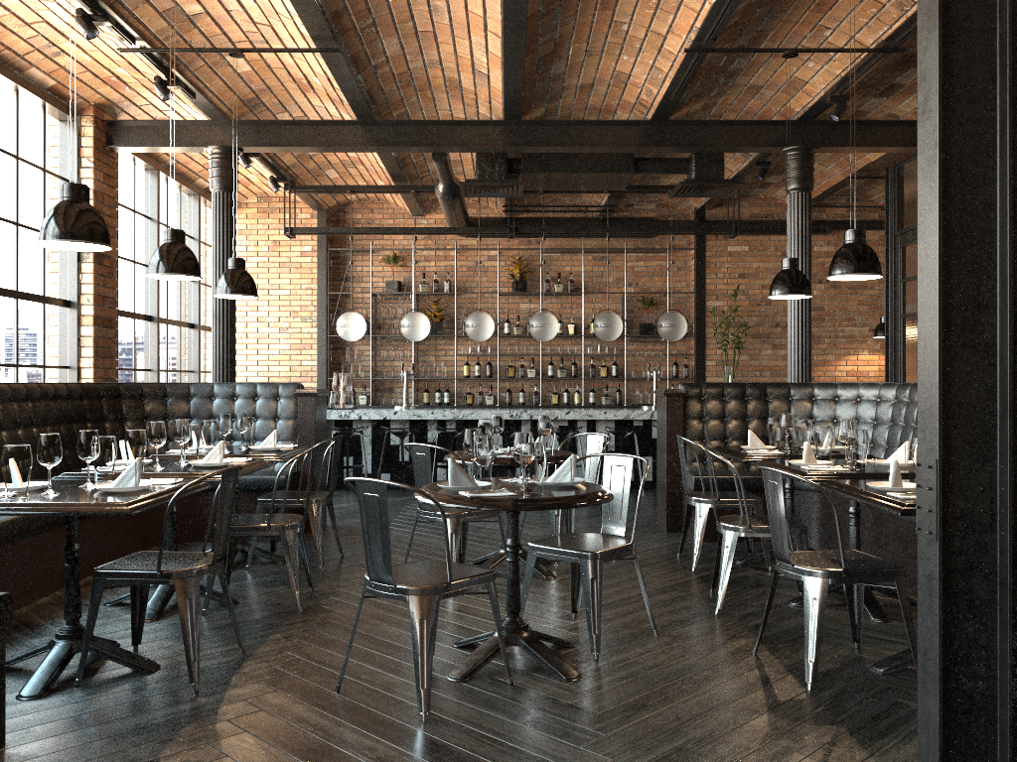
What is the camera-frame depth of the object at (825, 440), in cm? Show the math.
Edges: (824, 425), (824, 454)
Actual size parallel to the image plane: about 19.3 cm
Size in pixels = 454 - 425 = 29 px
Focal length: about 880 px
Distance = focal length * actual size / size in pixels = 880 * 19.3 / 29 = 585.7 cm
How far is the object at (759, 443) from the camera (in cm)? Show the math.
Edges: (748, 429), (775, 448)
Actual size parallel to the image plane: about 22.2 cm
Size in pixels = sqrt((775 - 748)^2 + (448 - 429)^2) = 33 px
Distance = focal length * actual size / size in pixels = 880 * 22.2 / 33 = 592.0 cm
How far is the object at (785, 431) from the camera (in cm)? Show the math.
Edges: (785, 412), (786, 451)
Actual size parallel to the image plane: about 26.3 cm
Size in pixels = sqrt((786 - 785)^2 + (451 - 412)^2) = 39 px
Distance = focal length * actual size / size in pixels = 880 * 26.3 / 39 = 593.4 cm
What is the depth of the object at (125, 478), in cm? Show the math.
Edges: (96, 486), (141, 477)
Actual size parallel to the image plane: about 19.4 cm
Size in pixels = sqrt((141 - 96)^2 + (486 - 477)^2) = 46 px
Distance = focal length * actual size / size in pixels = 880 * 19.4 / 46 = 371.1 cm
